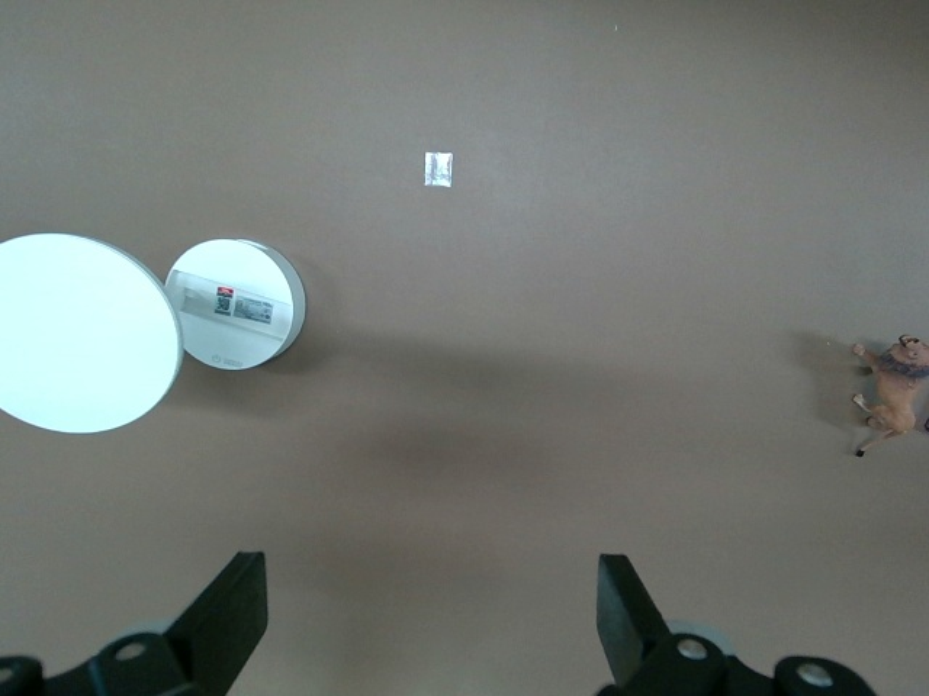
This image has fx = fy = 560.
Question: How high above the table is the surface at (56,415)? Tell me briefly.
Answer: It's 21.7 centimetres up.

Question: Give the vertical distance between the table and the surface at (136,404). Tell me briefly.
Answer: Its height is 21.2 centimetres.

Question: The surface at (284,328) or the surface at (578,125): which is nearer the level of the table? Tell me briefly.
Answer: It's the surface at (578,125).

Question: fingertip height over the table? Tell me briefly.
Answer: The tips are 37.9 centimetres up.

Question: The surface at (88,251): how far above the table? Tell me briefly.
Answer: Its height is 21.8 centimetres.

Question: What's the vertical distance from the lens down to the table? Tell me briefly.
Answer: The camera is at 52.9 centimetres.

